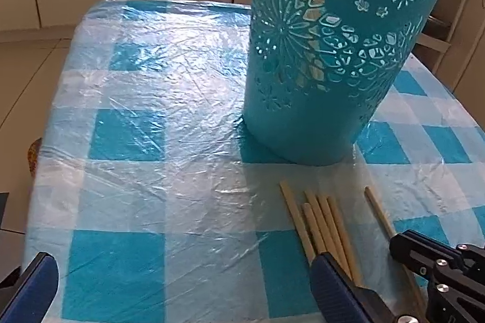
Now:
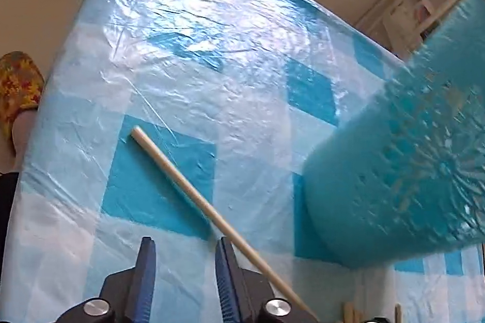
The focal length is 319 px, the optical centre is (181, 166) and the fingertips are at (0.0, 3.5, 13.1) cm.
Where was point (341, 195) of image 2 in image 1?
[256, 103]
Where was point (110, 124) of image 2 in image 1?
[89, 115]
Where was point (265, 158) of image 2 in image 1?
[205, 109]
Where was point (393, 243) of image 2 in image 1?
[305, 113]
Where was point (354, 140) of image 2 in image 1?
[250, 62]
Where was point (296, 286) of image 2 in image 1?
[248, 181]
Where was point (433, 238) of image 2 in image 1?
[321, 86]
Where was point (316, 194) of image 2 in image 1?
[248, 116]
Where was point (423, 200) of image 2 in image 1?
[288, 61]
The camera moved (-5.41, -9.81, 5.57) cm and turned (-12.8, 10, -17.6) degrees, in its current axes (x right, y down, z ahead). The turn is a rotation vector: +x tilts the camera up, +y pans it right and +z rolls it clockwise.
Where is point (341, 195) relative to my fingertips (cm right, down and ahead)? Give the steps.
Match in image 1: (256, 103)
Lens distortion: large, but it mostly cancels out here
With the camera's turn undone = (256, 103) rotated by (12.8, -10, 17.6) degrees = (230, 47)
Shift in y = 47 - 195 = -148 px
Pixels from centre = 47 - 166 = -119 px
Depth = (focal length * move down - pixels from centre * move ahead) / shift = (319 * (-9.81) - (-119) * 5.57) / (-148) = (-3129.39 - (-662.83)) / (-148) = -2466.56 / (-148) = 16.7 cm
Right of the camera ~ 9.2 cm
Down from the camera ~ 1.7 cm
From the fingertips = (right, down, depth) - fingertips = (9.2, 1.7, 16.7) - (0.0, 3.5, 13.1) = (9.2, -1.8, 3.6) cm
Would closing now pinch that exact spot? no
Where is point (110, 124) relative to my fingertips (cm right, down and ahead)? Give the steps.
Match in image 1: (89, 115)
Lens distortion: small
With the camera's turn undone = (89, 115) rotated by (12.8, -10, 17.6) degrees = (51, -7)
Shift in y = -7 - 124 = -131 px
Pixels from centre = -7 - 166 = -173 px
Depth = (focal length * move down - pixels from centre * move ahead) / shift = (319 * (-9.81) - (-173) * 5.57) / (-131) = (-3129.39 - (-963.61)) / (-131) = -2165.78 / (-131) = 16.5 cm
Right of the camera ~ -3.8 cm
Down from the camera ~ -2.3 cm
From the fingertips = (right, down, depth) - fingertips = (-3.8, -2.3, 16.5) - (0.0, 3.5, 13.1) = (-3.8, -5.8, 3.4) cm
Would closing now pinch that exact spot? no
